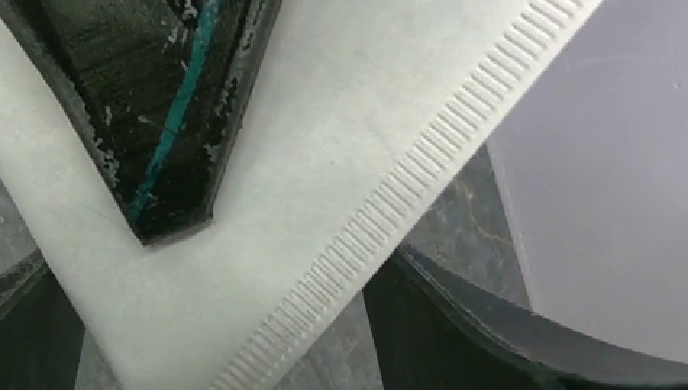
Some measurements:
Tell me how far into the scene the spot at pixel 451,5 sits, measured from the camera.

10.0 cm

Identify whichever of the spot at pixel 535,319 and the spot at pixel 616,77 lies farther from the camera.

the spot at pixel 616,77

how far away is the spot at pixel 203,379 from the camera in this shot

10.9 cm

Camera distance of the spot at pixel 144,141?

9.2 cm

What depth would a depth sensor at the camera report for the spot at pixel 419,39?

10.1 cm

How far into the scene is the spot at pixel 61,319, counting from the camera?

11.5 cm

